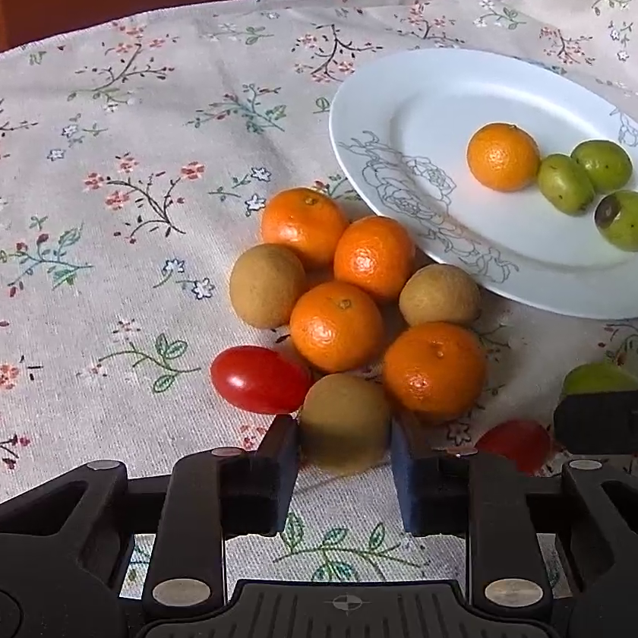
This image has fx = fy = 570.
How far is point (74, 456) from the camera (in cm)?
15.7
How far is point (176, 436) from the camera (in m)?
0.17
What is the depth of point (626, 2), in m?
0.37
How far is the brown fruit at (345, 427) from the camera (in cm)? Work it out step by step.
Real span ≈ 2.9 cm
Edges: (345, 374), (345, 475)
Apparent span = 475 - 374 = 101 px
Depth = focal length × real span / apparent span = 570 × 2.9 / 101 = 16.4 cm
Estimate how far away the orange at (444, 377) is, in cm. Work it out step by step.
Real span ≈ 3.2 cm
Edges: (401, 334), (473, 406)
Apparent span = √((473 - 401)² + (406 - 334)²) = 102 px
Depth = focal length × real span / apparent span = 570 × 3.2 / 102 = 17.9 cm
